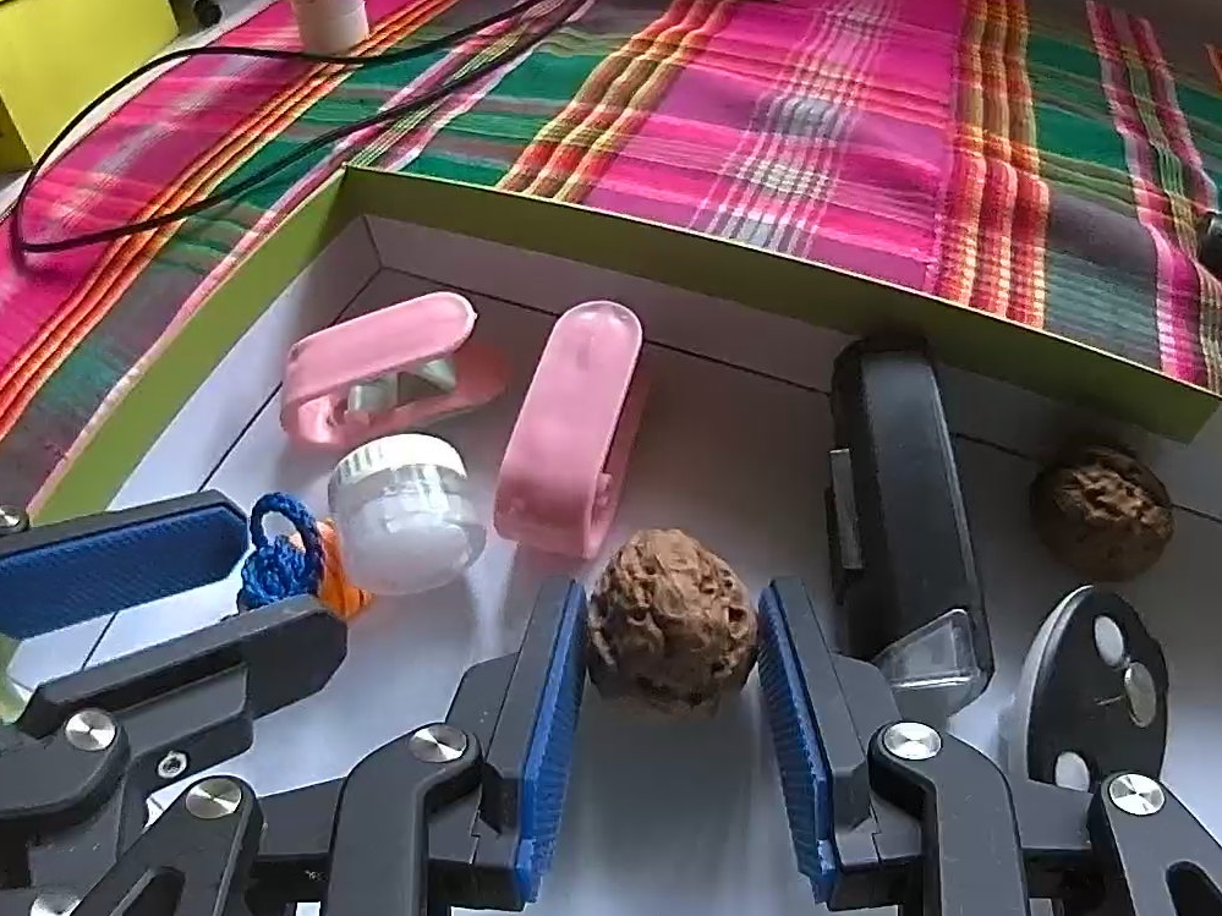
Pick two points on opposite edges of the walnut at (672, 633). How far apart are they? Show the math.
Actual span ~ 2.8 cm
Edges: (669, 710), (677, 529)
Apparent span = sqrt((677 - 669)**2 + (710 - 529)**2) = 181 px
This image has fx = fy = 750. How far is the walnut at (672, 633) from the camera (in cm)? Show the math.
Depth = focal length * actual span / apparent span = 750 * 2.8 / 181 = 11.6 cm
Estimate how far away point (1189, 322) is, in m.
0.175
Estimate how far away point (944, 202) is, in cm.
20.3
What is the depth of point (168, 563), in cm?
11.2
